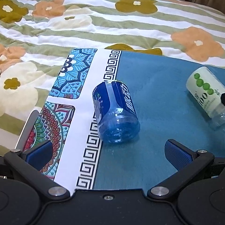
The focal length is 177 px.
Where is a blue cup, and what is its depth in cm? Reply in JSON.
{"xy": [116, 112], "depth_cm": 25.4}
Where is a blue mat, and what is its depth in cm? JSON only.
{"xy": [159, 84], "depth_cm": 36.1}
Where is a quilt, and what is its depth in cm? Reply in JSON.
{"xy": [88, 28], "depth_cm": 81.0}
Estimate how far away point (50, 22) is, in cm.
87.6
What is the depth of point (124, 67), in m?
0.398
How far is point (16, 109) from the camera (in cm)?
55.9
